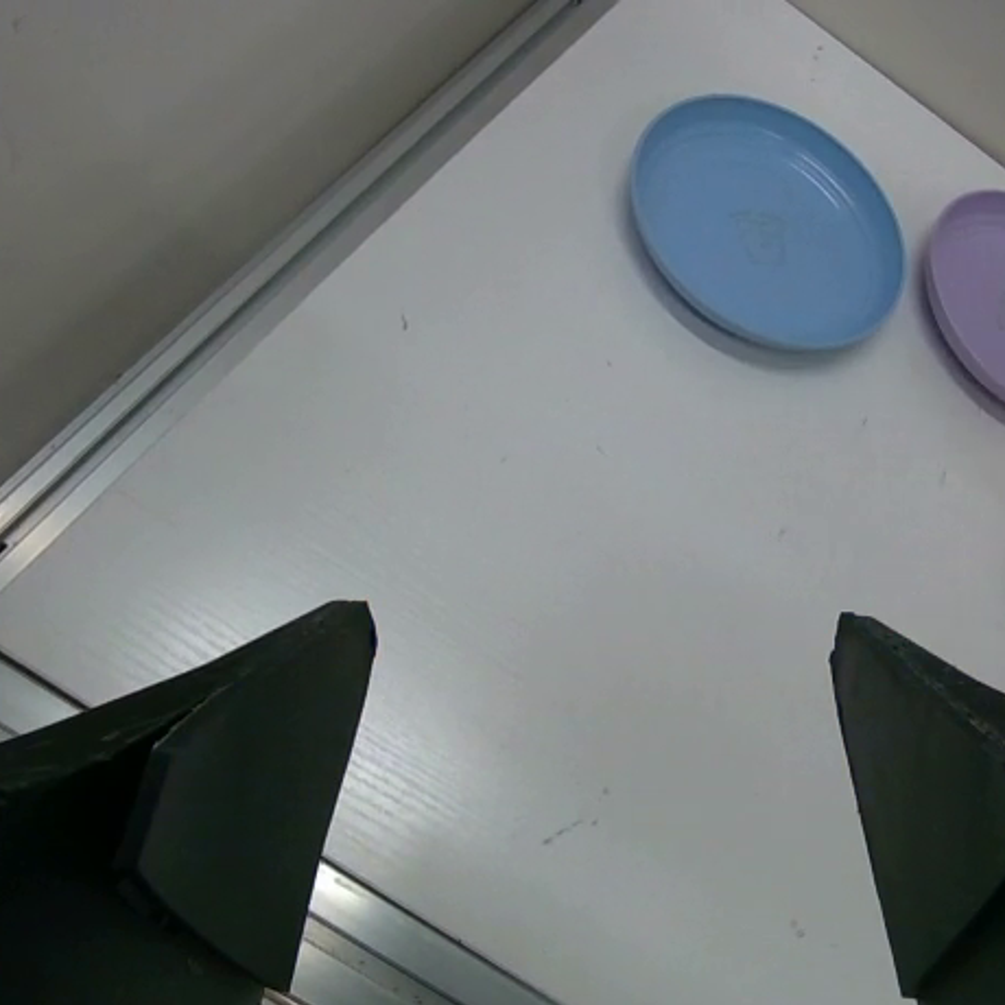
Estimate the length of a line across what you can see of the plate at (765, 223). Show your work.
True size ≈ 19.8 cm
Edges: (660, 118), (873, 331)
Apparent size = √((873 − 660)² + (331 − 118)²) = 301 px
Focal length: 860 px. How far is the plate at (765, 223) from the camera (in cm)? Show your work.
Depth = focal length × true size ÷ apparent size = 860 × 19.8 ÷ 301 = 56.6 cm
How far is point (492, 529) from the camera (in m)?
0.44
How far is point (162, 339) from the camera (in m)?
0.45
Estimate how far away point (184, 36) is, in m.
0.35
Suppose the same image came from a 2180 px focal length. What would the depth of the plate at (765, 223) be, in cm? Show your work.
Depth = focal length × true size ÷ apparent size = 2180 × 19.8 ÷ 301 = 143.4 cm
